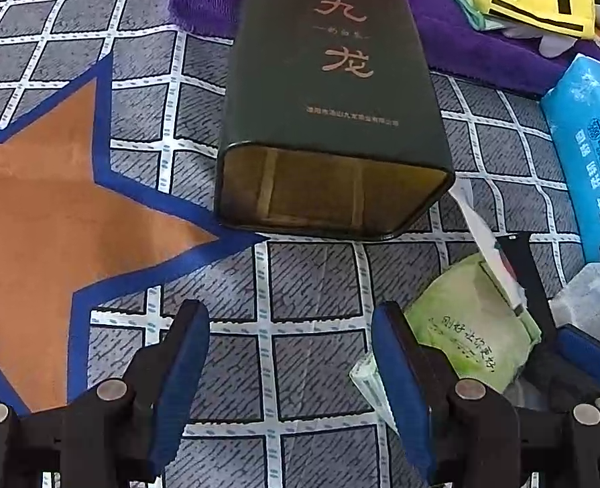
Query: Which object has the greater depth, the checked bedspread seen at (29, 22) or the green tissue pack seen at (472, 324)?
Result: checked bedspread
Query: Which object has the greater depth, the point at (44, 176) or the dark green tin seen at (331, 89)?
Result: point at (44, 176)
Query: Which object has the greater depth, the point at (497, 409) or the point at (254, 278)?
Result: point at (254, 278)
